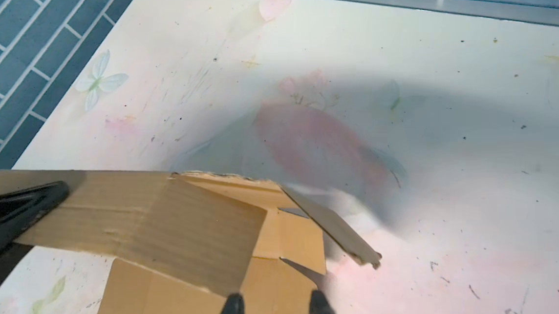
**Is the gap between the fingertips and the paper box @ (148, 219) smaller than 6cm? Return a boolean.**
False

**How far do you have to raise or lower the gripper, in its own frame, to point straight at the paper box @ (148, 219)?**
2.2cm down

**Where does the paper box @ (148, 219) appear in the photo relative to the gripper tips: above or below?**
Above

